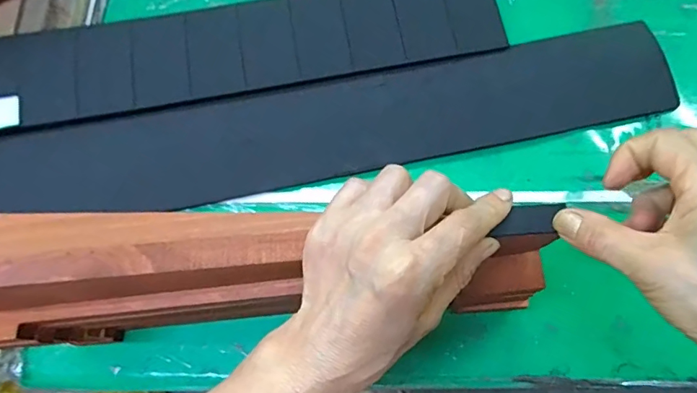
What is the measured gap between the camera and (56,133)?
0.46m

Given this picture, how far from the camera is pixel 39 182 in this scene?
44.3 cm

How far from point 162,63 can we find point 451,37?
26.9 centimetres

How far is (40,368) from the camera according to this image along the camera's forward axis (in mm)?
411

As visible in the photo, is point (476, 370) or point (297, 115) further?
point (297, 115)

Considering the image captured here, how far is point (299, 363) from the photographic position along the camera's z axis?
0.754 feet

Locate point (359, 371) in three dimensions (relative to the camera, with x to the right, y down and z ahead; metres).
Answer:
(0.006, 0.080, 0.224)

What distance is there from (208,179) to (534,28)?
0.33 metres

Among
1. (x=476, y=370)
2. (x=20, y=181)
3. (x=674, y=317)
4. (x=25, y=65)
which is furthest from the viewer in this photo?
(x=25, y=65)

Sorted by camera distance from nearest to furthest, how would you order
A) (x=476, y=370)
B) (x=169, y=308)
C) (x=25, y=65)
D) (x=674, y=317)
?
(x=674, y=317) < (x=169, y=308) < (x=476, y=370) < (x=25, y=65)

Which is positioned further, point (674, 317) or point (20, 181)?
point (20, 181)

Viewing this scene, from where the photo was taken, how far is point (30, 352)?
409 mm

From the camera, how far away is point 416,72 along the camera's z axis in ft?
1.54

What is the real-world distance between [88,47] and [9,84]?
7.5 cm

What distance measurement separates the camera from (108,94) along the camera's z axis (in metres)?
0.47

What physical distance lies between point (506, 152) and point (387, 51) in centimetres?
14.7

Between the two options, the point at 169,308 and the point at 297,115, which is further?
the point at 297,115

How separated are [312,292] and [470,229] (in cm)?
8.1

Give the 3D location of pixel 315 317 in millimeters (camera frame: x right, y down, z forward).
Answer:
(-15, 56, 232)

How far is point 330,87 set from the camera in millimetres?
466

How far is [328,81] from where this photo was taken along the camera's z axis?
46.8cm

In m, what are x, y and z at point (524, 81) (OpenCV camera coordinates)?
(0.167, -0.109, 0.459)

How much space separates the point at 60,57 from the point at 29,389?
0.954 ft
